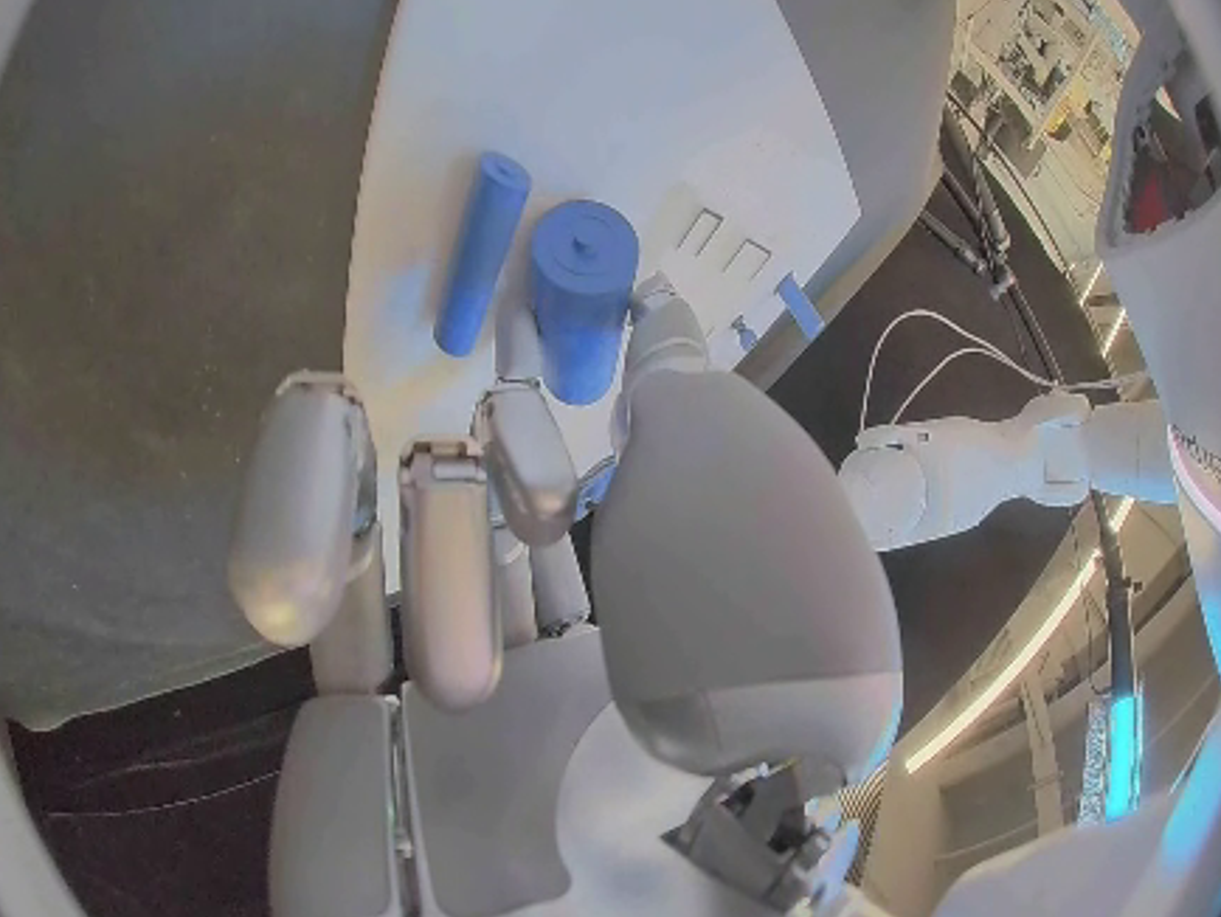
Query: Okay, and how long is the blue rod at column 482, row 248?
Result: 5.0 cm
